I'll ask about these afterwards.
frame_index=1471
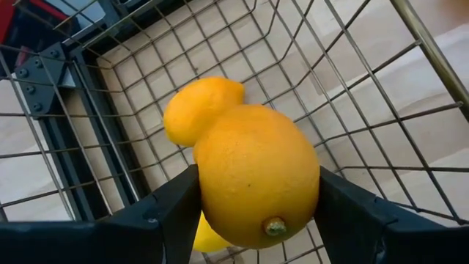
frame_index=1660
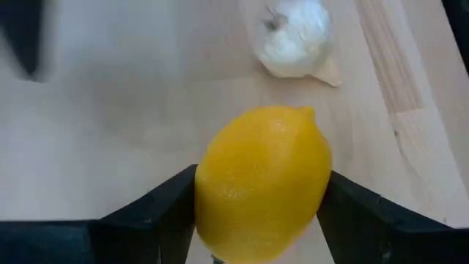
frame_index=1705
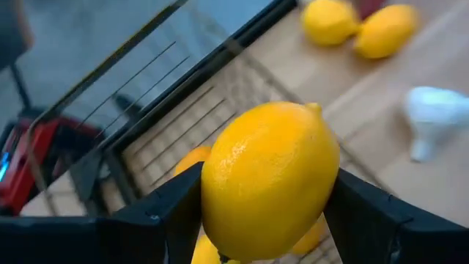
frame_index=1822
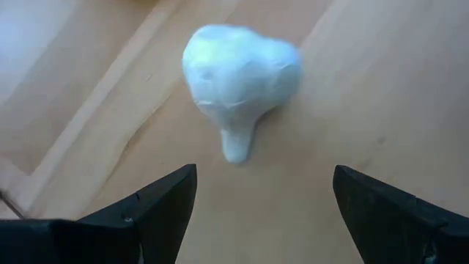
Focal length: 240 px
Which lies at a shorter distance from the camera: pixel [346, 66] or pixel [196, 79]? Pixel [196, 79].
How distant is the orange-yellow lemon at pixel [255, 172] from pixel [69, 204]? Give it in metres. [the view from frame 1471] 0.251 m.
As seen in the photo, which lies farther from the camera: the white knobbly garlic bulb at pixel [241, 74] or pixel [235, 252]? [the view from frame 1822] Pixel [235, 252].
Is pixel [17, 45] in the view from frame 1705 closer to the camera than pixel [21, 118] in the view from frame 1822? No.
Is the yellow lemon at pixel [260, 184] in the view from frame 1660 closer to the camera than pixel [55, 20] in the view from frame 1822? Yes.
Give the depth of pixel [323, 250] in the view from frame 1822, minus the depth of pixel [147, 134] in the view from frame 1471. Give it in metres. -0.103 m.
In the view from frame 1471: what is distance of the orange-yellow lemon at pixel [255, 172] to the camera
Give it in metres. 0.080 m.
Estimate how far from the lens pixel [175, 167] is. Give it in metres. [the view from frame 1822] 0.149 m.
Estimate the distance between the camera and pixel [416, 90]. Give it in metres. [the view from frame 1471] 0.200 m.
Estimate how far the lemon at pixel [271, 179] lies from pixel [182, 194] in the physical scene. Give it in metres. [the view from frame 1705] 0.029 m.
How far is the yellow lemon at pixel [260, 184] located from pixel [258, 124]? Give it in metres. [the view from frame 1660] 0.021 m.
